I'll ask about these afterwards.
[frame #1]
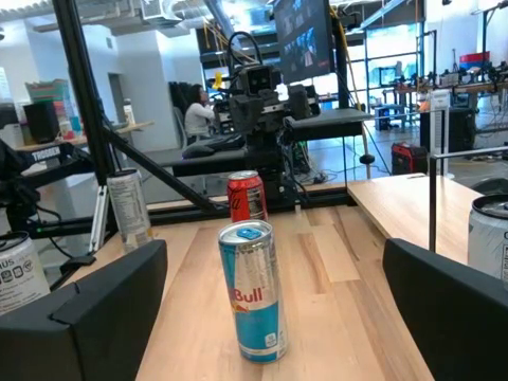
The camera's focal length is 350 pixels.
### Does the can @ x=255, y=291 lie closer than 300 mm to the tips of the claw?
yes

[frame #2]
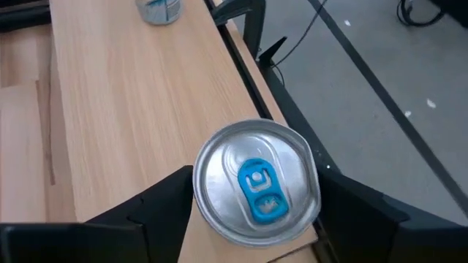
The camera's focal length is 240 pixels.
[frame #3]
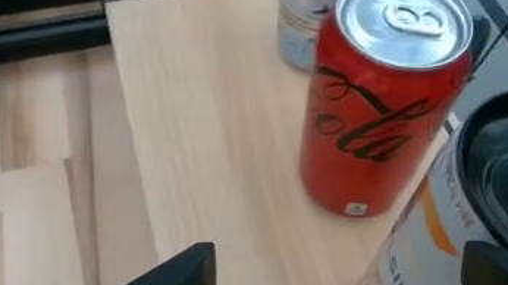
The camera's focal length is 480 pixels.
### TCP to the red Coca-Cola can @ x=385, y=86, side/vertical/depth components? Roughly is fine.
right: 22 mm, then up: 25 mm, then forward: 83 mm

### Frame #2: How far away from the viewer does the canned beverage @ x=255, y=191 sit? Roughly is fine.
93 mm

